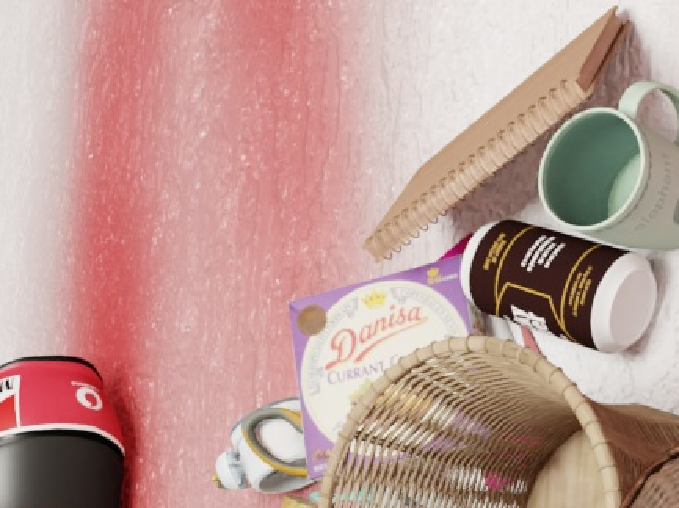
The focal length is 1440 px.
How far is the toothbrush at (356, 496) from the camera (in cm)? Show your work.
Opposite edges: (311, 494), (414, 498)
True size across the view ≈ 8.3 cm
Size in the image = √((414 − 311)² + (498 − 494)²) = 103 px
Depth = focal length × true size ÷ size in the image = 1440 × 8.3 ÷ 103 = 116.0 cm
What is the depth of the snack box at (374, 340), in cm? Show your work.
Opposite edges: (296, 379), (480, 323)
True size across the view ≈ 14.4 cm
Size in the image = √((480 − 296)² + (379 − 323)²) = 192 px
Depth = focal length × true size ÷ size in the image = 1440 × 14.4 ÷ 192 = 108.0 cm
